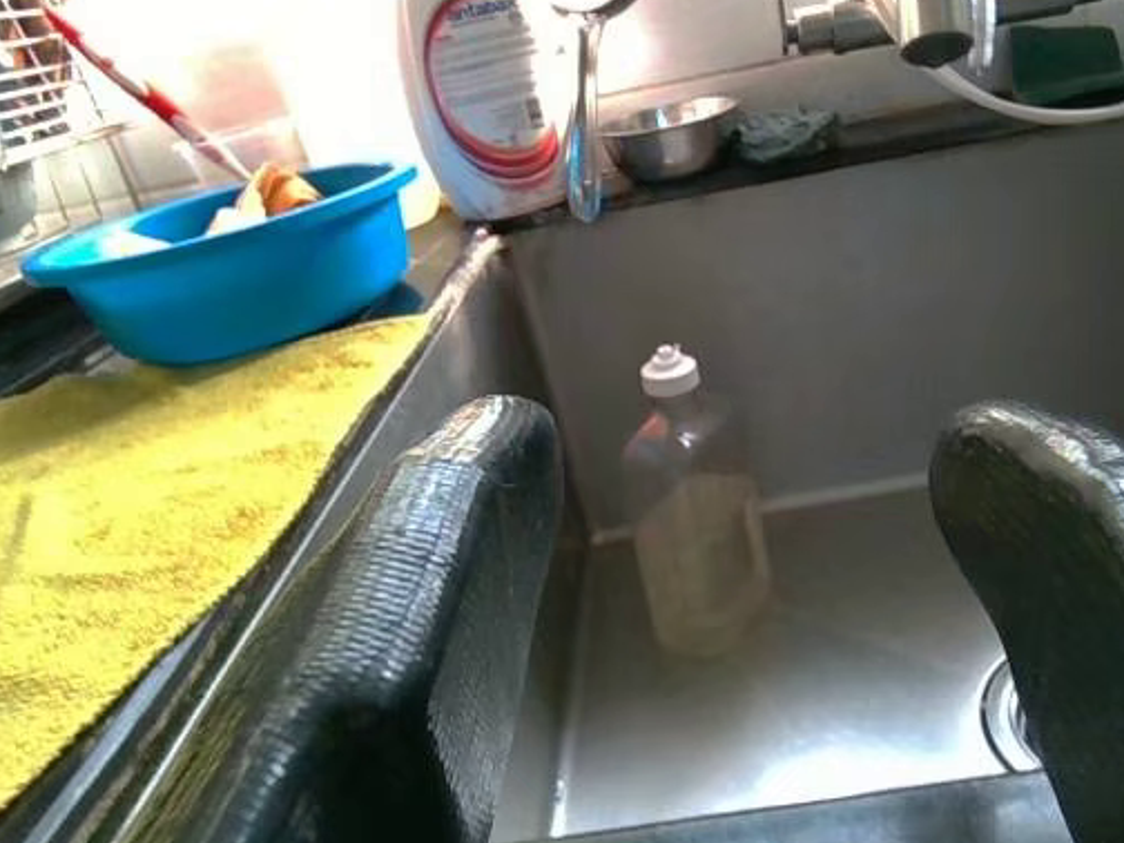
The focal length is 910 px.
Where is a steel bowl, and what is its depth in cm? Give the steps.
Position in the image: (674, 141)
Endpoints: (611, 157), (732, 126)
Size in the image = √((732 - 611)² + (157 - 126)²) = 125 px
Actual size ≈ 7.1 cm
Depth = focal length × actual size / size in the image = 910 × 7.1 / 125 = 51.7 cm
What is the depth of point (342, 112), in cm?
51.5
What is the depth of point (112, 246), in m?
0.404
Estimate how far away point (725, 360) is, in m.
0.558
